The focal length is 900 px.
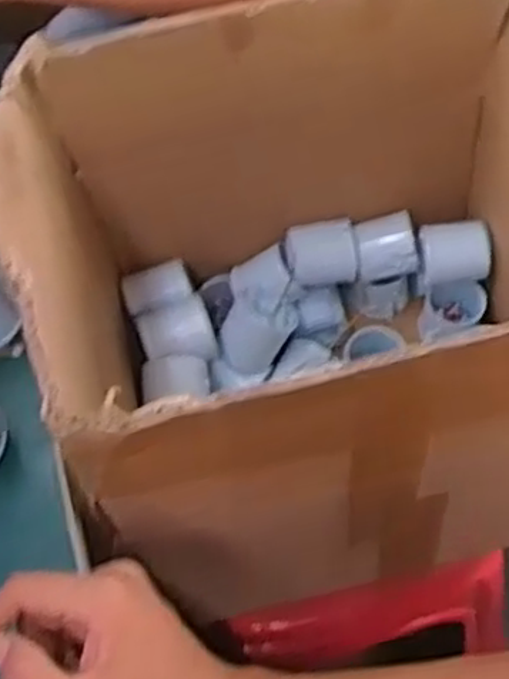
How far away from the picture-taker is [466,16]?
1.908 feet

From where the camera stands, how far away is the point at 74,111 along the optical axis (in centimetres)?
60.9

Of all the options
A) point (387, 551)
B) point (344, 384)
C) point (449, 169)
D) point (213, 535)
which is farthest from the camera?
point (449, 169)

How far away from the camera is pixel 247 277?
782mm

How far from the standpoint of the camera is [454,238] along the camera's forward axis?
75.7 cm

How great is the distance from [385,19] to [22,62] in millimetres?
235

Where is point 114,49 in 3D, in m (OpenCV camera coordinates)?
(-0.086, -0.179, 0.555)

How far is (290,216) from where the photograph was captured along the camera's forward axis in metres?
0.781

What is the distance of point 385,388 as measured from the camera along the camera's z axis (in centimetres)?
43.6

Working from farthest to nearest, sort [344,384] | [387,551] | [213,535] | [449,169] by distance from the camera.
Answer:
1. [449,169]
2. [387,551]
3. [213,535]
4. [344,384]

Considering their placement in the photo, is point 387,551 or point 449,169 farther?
point 449,169

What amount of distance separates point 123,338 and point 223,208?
13.5 cm

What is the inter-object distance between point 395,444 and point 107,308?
0.305 metres

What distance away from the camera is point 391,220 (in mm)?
779

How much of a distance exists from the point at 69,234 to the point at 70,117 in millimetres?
79

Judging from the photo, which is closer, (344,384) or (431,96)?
(344,384)

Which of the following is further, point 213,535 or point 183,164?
point 183,164

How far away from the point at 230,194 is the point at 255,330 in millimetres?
117

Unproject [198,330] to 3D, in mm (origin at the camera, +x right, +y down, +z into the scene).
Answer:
(-44, -8, 743)

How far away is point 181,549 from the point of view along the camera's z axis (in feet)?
1.840

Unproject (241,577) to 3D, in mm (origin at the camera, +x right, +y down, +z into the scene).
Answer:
(-7, 156, 614)

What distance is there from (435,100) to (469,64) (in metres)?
0.046

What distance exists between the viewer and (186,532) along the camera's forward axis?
21.65 inches
